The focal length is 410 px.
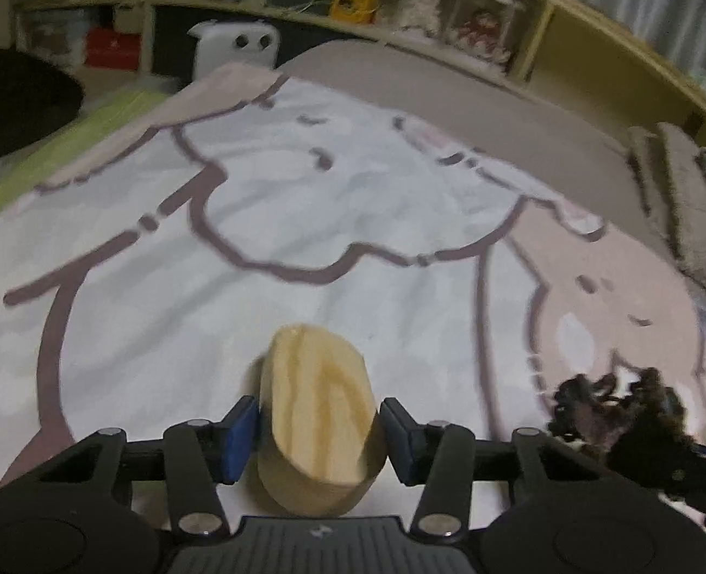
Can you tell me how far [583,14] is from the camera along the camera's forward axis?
66.5 cm

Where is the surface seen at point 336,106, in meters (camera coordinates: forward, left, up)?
(0.433, 0.016, 0.207)

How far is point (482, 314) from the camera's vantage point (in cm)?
27.3

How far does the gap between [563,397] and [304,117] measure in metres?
0.35

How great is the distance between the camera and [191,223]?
0.24 m

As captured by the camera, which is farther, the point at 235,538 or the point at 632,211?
the point at 632,211

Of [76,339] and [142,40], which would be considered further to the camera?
[142,40]

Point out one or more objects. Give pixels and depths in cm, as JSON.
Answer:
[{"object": "oval wooden block", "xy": [321, 415], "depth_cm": 13.7}, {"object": "cartoon-print bedspread", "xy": [267, 219], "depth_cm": 26.8}]

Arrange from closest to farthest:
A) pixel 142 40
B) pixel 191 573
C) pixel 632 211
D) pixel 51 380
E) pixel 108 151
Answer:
pixel 191 573, pixel 51 380, pixel 108 151, pixel 632 211, pixel 142 40

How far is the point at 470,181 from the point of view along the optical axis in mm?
412

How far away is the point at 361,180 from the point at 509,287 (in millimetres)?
154

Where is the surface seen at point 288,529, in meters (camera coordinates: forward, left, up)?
(0.057, 0.010, -0.040)

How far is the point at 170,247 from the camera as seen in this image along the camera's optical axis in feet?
0.73

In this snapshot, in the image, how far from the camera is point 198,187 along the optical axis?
0.872ft

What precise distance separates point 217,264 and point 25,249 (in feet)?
0.39

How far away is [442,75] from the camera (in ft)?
2.50

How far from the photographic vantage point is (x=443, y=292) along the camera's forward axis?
276 mm

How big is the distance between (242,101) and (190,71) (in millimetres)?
554
